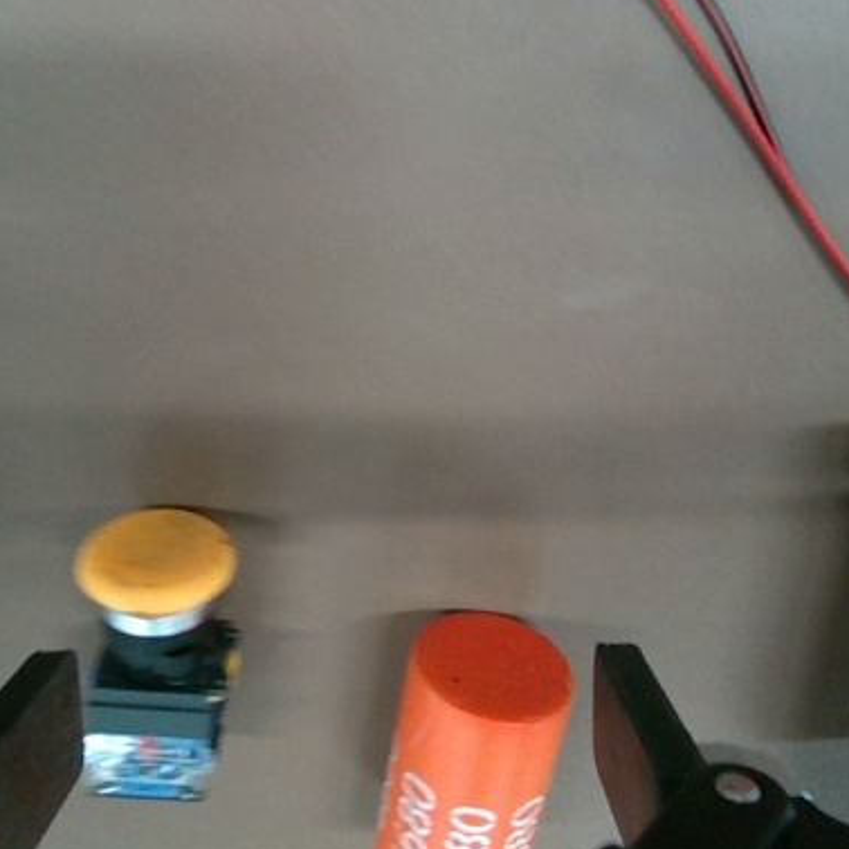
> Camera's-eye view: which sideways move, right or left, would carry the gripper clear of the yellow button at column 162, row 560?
right
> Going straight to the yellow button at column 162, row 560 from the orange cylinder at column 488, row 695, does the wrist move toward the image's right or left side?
left
